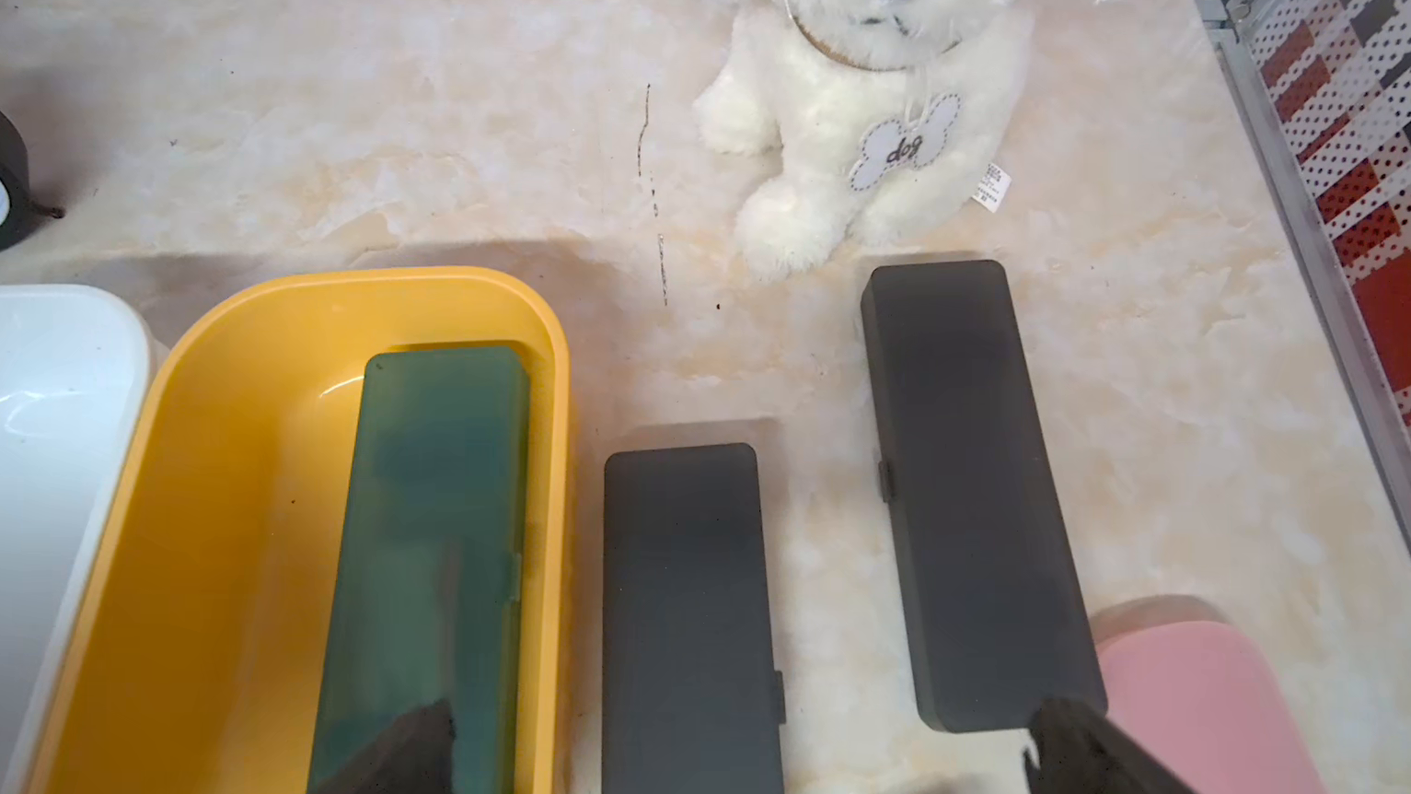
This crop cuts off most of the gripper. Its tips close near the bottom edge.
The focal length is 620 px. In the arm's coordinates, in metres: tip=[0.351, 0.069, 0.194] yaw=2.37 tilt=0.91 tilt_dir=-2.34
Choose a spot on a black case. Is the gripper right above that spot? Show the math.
Black case: at (1002, 653)
Spot straight below the gripper: (743, 732)
Error right in the picture ≈ 0.103 m
Error up in the picture ≈ 0.028 m
Picture right, in the arm's axes = (cos(yaw), sin(yaw)) = (cos(2.37), sin(2.37)) = (-0.717, 0.697)
Picture up, in the arm's axes = (-sin(yaw), cos(yaw)) = (-0.697, -0.717)
Move = error right * picture right + error up * picture up = 0.103 * (-0.717, 0.697) + 0.028 * (-0.697, -0.717) = (-0.093, 0.052) m
Goal = tip + move = (0.351, 0.069) + (-0.093, 0.052) = (0.258, 0.121) m
Length of the move = sqrt((-0.093)^2 + 0.052^2) = 0.107 m
Lined up (within 0.02 m)? 0.107 >= 0.02, so no
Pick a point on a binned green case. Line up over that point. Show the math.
Binned green case: at (426, 603)
Spot straight below the gripper: (743, 732)
Error right in the picture ≈ -0.129 m
Error up in the picture ≈ 0.044 m
Picture right, in the arm's axes = (cos(yaw), sin(yaw)) = (cos(2.37), sin(2.37)) = (-0.717, 0.697)
Picture up, in the arm's axes = (-sin(yaw), cos(yaw)) = (-0.697, -0.717)
Move = error right * picture right + error up * picture up = -0.129 * (-0.717, 0.697) + 0.044 * (-0.697, -0.717) = (0.062, -0.121) m
Goal = tip + move = (0.351, 0.069) + (0.062, -0.121) = (0.413, -0.052) m
Length of the move = sqrt(0.062^2 + (-0.121)^2) = 0.136 m
Lined up before moving (within 0.02 m)? 0.136 >= 0.02, so no
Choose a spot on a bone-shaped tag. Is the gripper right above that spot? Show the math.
Bone-shaped tag: at (898, 143)
Spot straight below the gripper: (743, 732)
Error right in the picture ≈ 0.066 m
Error up in the picture ≈ 0.209 m
Picture right, in the arm's axes = (cos(yaw), sin(yaw)) = (cos(2.37), sin(2.37)) = (-0.717, 0.697)
Picture up, in the arm's axes = (-sin(yaw), cos(yaw)) = (-0.697, -0.717)
Move = error right * picture right + error up * picture up = 0.066 * (-0.717, 0.697) + 0.209 * (-0.697, -0.717) = (-0.193, -0.104) m
Goal = tip + move = (0.351, 0.069) + (-0.193, -0.104) = (0.158, -0.035) m
Length of the move = sqrt((-0.193)^2 + (-0.104)^2) = 0.219 m
Lined up (within 0.02 m)? 0.219 >= 0.02, so no
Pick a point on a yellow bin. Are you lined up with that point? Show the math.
Yellow bin: at (174, 753)
Spot straight below the gripper: (743, 732)
Error right in the picture ≈ -0.217 m
Error up in the picture ≈ -0.008 m
Picture right, in the arm's axes = (cos(yaw), sin(yaw)) = (cos(2.37), sin(2.37)) = (-0.717, 0.697)
Picture up, in the arm's axes = (-sin(yaw), cos(yaw)) = (-0.697, -0.717)
Move = error right * picture right + error up * picture up = -0.217 * (-0.717, 0.697) + (-0.008) * (-0.697, -0.717) = (0.161, -0.146) m
Goal = tip + move = (0.351, 0.069) + (0.161, -0.146) = (0.512, -0.077) m
Length of the move = sqrt(0.161^2 + (-0.146)^2) = 0.217 m
Lined up (within 0.02 m)? 0.217 >= 0.02, so no
